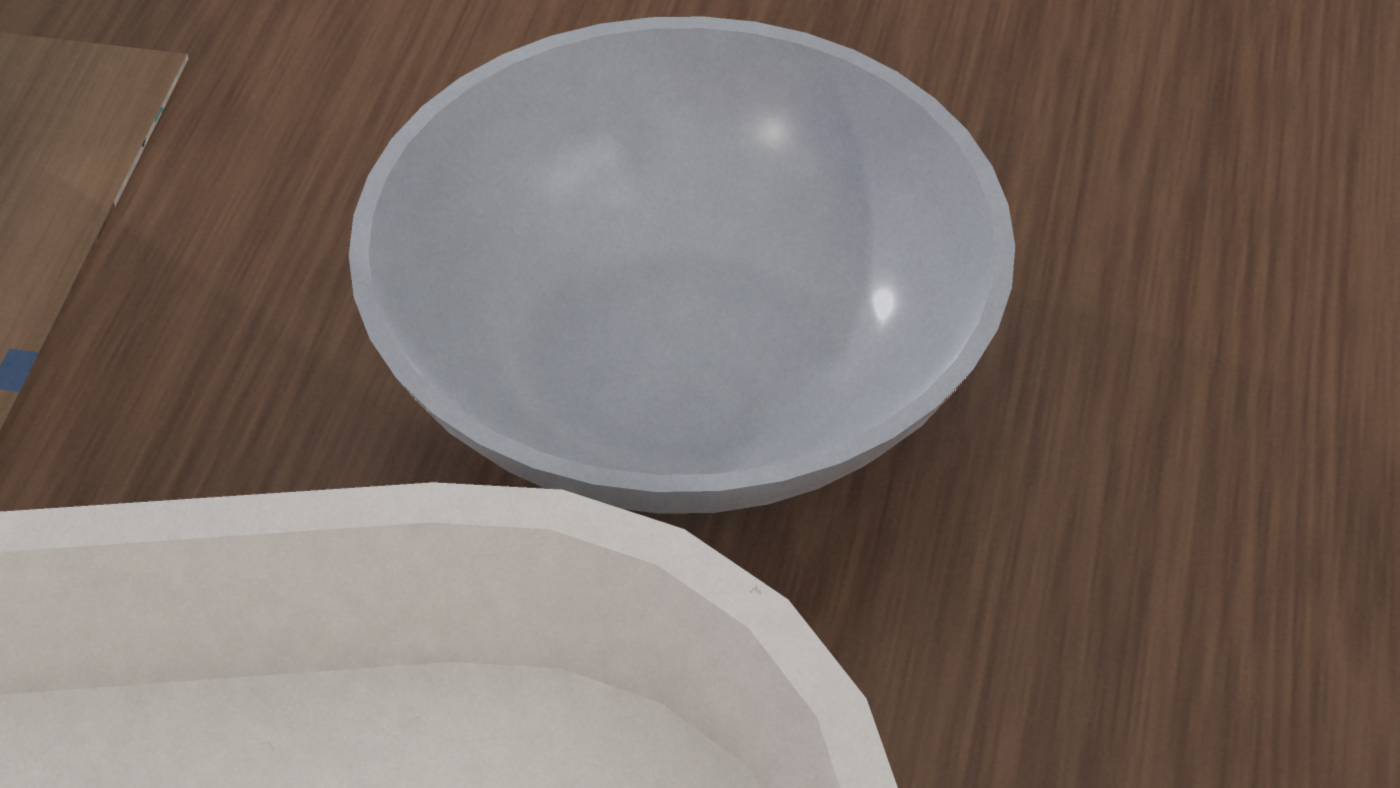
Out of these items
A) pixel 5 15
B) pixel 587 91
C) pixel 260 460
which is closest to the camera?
pixel 260 460

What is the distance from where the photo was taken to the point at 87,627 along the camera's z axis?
0.293m

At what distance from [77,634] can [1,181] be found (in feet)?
0.376

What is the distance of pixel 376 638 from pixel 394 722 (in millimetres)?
12

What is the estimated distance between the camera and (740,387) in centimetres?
34.1

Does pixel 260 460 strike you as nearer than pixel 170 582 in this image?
No

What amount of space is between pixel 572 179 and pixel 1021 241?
78 mm

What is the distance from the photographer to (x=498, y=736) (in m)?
0.299

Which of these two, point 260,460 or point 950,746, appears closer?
point 950,746

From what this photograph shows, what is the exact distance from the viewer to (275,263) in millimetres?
364

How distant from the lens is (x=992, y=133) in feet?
1.266

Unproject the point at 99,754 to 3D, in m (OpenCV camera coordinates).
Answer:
(-0.084, 0.050, 0.297)

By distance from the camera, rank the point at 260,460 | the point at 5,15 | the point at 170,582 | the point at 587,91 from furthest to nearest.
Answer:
the point at 5,15, the point at 587,91, the point at 260,460, the point at 170,582

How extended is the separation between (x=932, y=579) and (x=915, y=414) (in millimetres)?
32

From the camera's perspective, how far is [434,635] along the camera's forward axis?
30.1 cm

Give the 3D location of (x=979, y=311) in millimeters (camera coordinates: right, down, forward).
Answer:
(42, -12, 318)

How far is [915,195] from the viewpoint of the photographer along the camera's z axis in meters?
0.348

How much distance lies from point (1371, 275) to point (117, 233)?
0.708 feet

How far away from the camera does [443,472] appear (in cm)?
33.5

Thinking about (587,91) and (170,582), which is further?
(587,91)

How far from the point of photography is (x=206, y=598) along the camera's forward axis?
0.290m

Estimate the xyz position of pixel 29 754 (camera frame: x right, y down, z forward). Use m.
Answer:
(-0.094, 0.050, 0.297)
